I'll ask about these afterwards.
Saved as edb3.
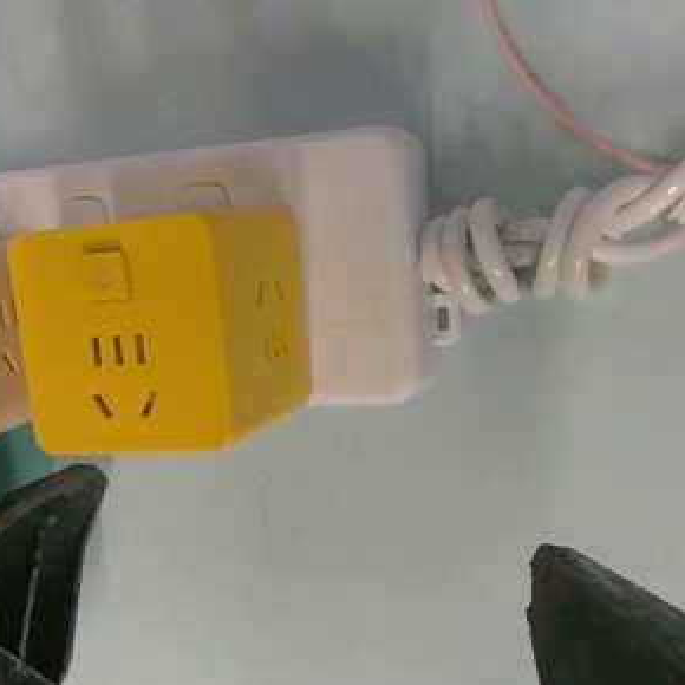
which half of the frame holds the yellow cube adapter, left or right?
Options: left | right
left
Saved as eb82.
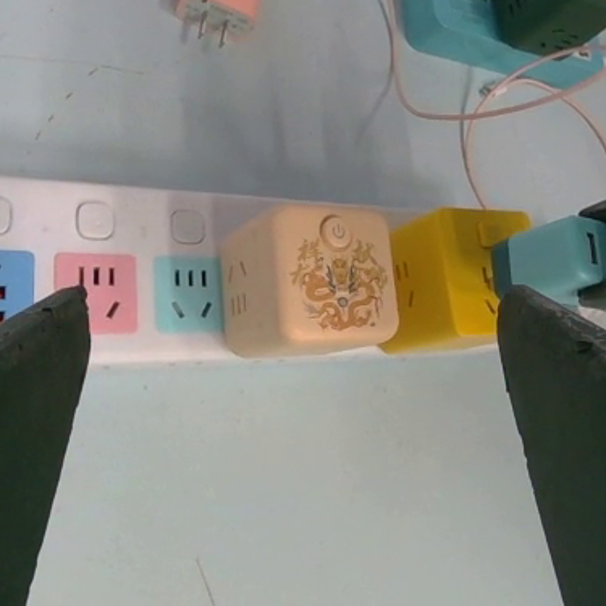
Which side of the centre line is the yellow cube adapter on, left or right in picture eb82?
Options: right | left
right
